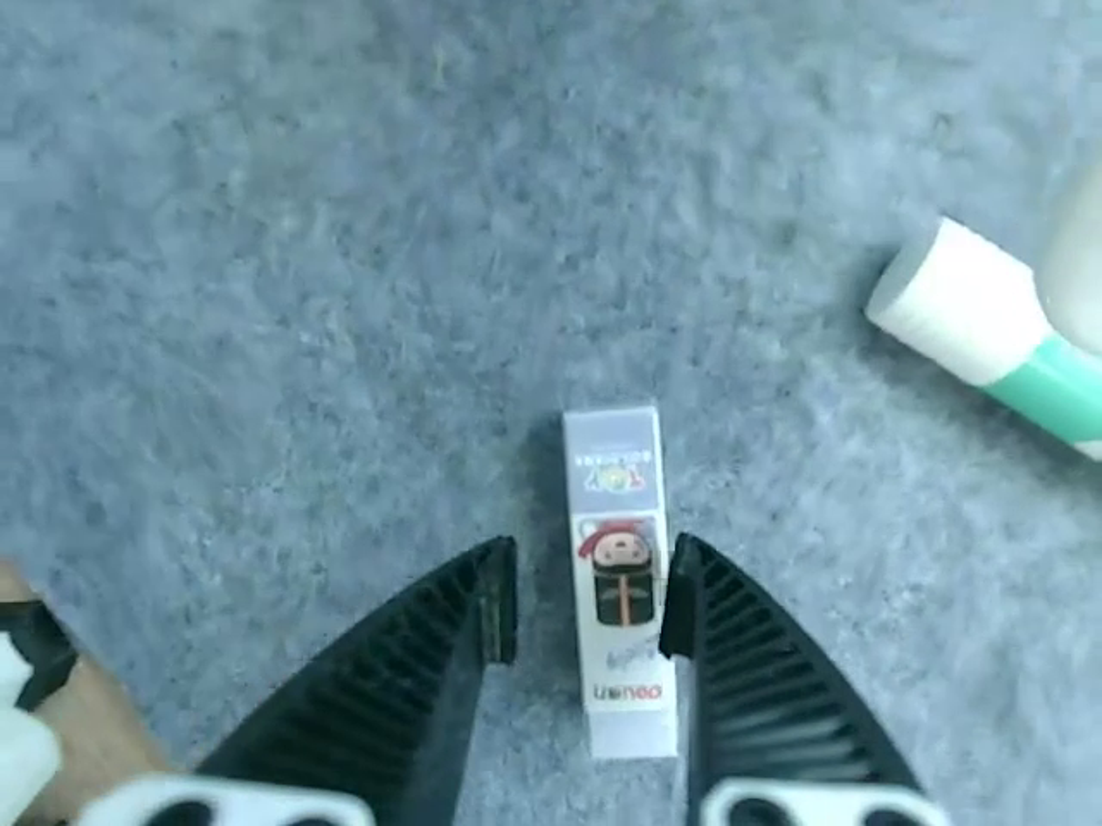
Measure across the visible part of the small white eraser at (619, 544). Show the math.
True span ≈ 6.1 cm
Edges: (609, 409), (637, 758)
Apparent span = √((637 − 609)² + (758 − 409)²) = 350 px
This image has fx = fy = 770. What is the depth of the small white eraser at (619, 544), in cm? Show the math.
Depth = focal length × true span / apparent span = 770 × 6.1 / 350 = 13.4 cm
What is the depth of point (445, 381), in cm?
14.8
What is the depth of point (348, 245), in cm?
14.8
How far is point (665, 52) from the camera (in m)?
0.143
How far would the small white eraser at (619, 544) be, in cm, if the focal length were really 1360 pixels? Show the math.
Depth = focal length × true span / apparent span = 1360 × 6.1 / 350 = 23.7 cm
